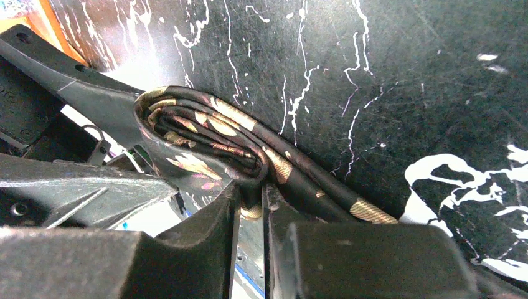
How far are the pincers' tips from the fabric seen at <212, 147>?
2.9 cm

